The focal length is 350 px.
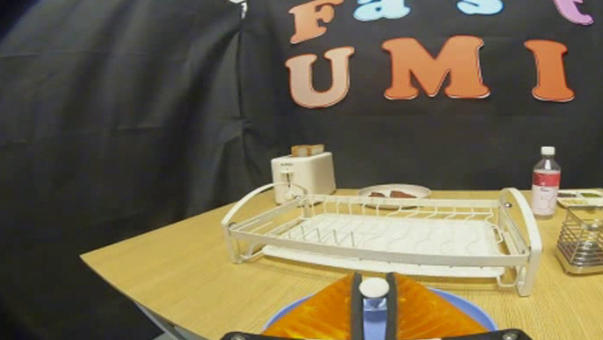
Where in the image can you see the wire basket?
[591, 241]

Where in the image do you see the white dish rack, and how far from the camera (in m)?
(380, 236), 0.503 m

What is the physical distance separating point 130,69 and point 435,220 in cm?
97.4

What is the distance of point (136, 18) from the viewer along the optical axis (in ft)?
2.917

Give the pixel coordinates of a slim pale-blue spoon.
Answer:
(374, 307)

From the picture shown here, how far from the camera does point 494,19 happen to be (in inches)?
28.19

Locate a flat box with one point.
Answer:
(584, 199)

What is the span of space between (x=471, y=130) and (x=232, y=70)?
85.7cm

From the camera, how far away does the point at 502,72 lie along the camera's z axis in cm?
73.0

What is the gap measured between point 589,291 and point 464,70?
0.683m

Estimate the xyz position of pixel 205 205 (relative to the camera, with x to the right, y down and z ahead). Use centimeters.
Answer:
(-34.1, 11.6, 114.9)

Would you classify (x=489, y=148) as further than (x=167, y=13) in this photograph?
No

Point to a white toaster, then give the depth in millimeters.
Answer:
(302, 172), 811 millimeters

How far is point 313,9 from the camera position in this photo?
39.25 inches

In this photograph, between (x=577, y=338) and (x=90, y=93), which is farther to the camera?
(x=90, y=93)

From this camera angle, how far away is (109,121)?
0.870 m

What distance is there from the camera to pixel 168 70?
101.2 centimetres

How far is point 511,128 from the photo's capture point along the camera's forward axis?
73.6cm

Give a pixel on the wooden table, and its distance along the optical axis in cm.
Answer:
(191, 271), 48.1 cm

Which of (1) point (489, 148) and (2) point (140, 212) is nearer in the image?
(1) point (489, 148)

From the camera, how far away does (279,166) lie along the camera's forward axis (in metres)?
0.822

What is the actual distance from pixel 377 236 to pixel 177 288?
310mm

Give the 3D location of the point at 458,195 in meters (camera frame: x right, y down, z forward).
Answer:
(0.381, 0.058, 0.768)
